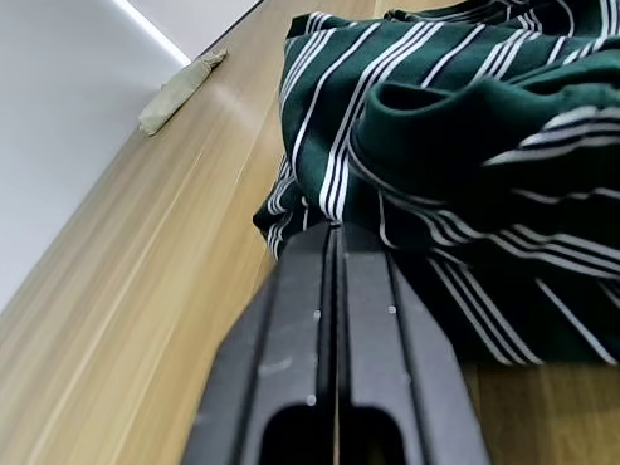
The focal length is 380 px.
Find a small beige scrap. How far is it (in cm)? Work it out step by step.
Pixel: (181, 87)
Opposite edges: (139, 131), (211, 53)
Span in the image = sqrt((211 - 139)^2 + (131 - 53)^2) = 106 px
Physical span: about 20.3 cm
Depth = focal length * physical span / span in the image = 380 * 20.3 / 106 = 72.8 cm
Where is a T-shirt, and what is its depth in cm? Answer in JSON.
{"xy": [487, 150], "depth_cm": 7.0}
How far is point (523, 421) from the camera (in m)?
0.11
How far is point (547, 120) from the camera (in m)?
0.07
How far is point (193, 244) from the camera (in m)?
0.32
